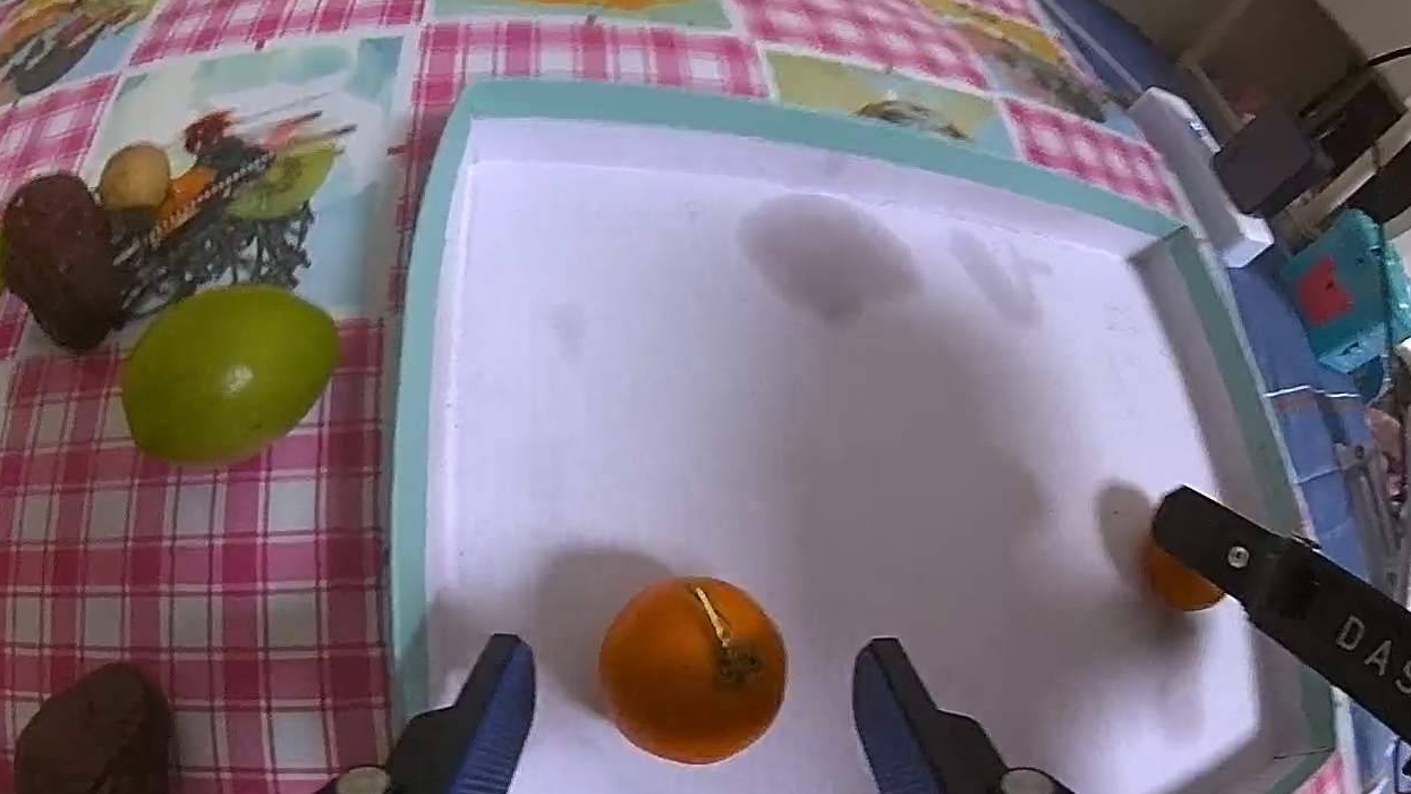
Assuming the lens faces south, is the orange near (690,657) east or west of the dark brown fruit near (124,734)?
West

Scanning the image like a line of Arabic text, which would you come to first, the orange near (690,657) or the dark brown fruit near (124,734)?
The orange

